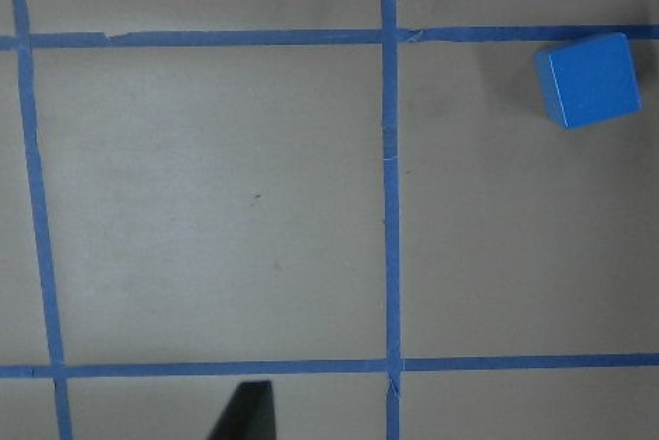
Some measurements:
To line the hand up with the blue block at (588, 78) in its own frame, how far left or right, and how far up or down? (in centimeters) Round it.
You'd move 9 centimeters to the right and 8 centimeters up.
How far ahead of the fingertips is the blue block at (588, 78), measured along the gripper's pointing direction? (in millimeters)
251 millimeters more.
